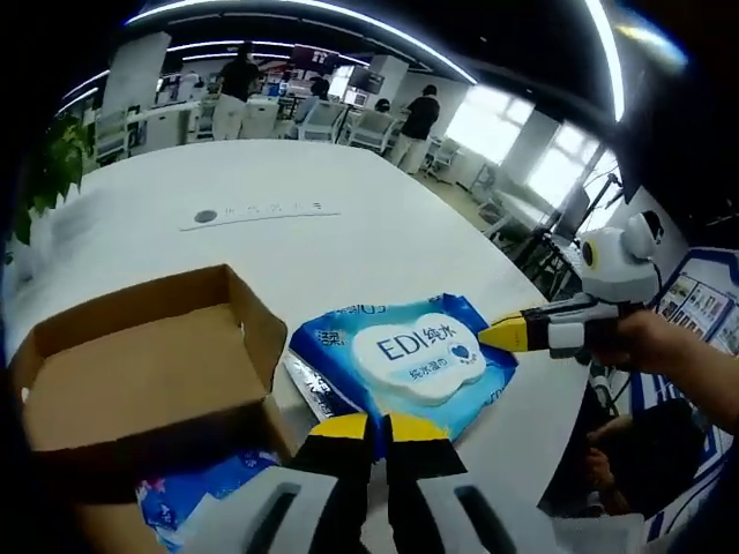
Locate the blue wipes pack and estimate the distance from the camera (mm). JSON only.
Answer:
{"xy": [407, 361], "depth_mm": 141}

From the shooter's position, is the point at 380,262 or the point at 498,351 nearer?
the point at 498,351

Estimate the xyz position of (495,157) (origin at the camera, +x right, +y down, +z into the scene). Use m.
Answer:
(2.085, -2.613, 3.499)

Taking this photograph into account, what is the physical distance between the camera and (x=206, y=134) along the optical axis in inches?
61.92

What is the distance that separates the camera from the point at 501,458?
0.214 metres

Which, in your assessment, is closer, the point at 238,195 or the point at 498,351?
the point at 498,351

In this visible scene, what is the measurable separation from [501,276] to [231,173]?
677 mm

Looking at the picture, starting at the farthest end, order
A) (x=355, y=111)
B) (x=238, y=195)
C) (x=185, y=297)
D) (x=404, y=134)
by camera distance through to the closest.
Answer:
(x=404, y=134)
(x=355, y=111)
(x=238, y=195)
(x=185, y=297)

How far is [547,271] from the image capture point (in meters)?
1.647

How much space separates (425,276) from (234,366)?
325 millimetres

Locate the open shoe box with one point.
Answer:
[139,367]

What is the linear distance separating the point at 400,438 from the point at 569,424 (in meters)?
0.404

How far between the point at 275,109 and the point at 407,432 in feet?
9.797

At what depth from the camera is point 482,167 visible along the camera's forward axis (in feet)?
12.093

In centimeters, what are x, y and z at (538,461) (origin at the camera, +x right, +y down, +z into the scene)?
(21.0, 21.3, 22.1)

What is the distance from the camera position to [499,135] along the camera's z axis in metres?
3.290

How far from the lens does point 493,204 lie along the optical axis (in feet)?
6.502

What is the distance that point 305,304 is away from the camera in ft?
0.886

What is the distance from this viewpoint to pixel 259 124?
6.022 ft

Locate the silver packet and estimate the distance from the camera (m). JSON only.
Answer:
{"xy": [308, 390], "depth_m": 0.201}
